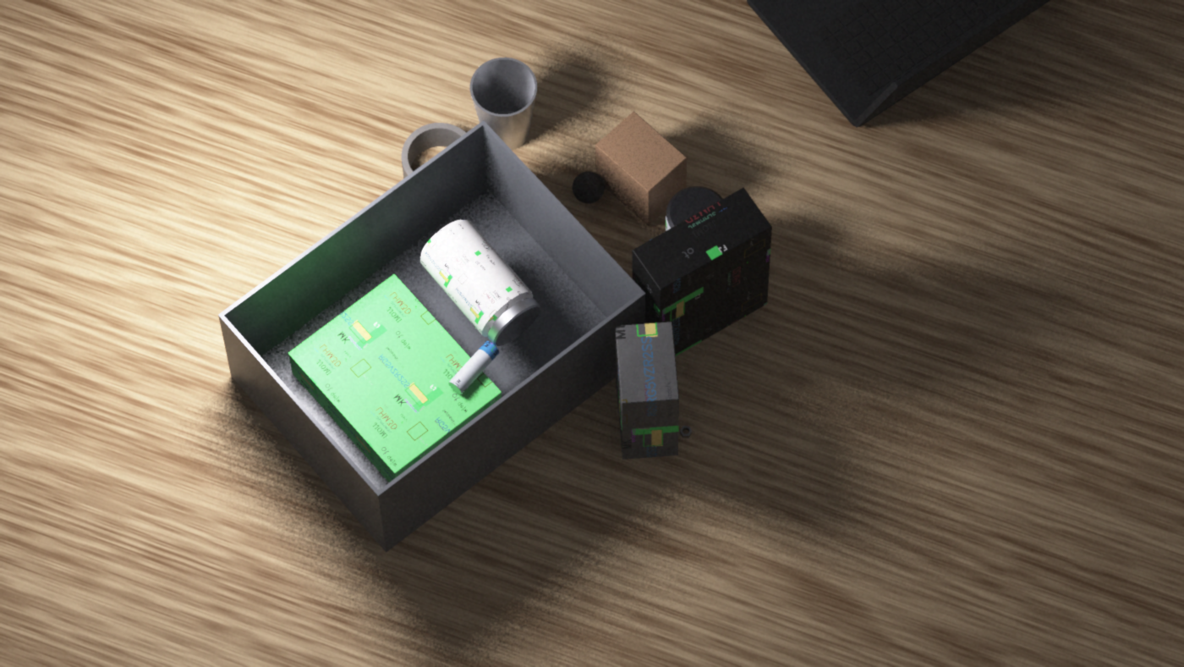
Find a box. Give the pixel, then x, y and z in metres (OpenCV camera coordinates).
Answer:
(706,270), at (0.134, -0.074, 4.930)

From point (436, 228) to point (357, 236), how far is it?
0.544 feet

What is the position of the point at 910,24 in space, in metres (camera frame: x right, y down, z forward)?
(0.397, -0.385, 5.271)

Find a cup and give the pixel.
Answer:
(505, 98)

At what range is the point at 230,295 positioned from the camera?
5.13m

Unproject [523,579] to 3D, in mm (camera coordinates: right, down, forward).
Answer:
(-80, 289, 4972)

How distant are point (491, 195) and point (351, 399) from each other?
34.5 centimetres

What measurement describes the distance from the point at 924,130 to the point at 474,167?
567 millimetres

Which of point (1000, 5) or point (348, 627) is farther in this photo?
point (1000, 5)

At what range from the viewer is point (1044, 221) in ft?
16.95

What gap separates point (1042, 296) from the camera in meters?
5.12

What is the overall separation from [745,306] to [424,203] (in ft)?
1.33

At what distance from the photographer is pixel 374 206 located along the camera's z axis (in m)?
5.00

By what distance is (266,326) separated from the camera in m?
5.04

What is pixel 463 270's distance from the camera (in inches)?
196.65

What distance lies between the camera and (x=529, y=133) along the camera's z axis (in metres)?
5.23

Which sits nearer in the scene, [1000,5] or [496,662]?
[496,662]

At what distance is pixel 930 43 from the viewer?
526.0 cm
